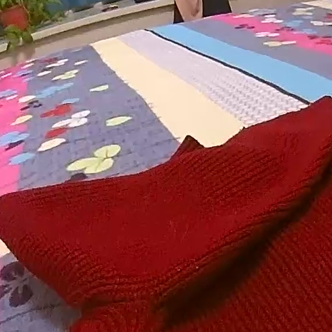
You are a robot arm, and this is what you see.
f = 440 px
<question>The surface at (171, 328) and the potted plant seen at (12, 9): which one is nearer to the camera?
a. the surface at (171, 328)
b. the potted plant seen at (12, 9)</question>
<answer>a</answer>
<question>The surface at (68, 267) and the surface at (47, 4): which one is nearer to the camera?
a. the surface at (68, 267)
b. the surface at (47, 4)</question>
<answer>a</answer>
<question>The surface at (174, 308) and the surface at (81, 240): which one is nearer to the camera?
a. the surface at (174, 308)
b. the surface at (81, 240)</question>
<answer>a</answer>
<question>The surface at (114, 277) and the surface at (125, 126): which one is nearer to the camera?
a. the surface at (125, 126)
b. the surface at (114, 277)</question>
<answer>b</answer>
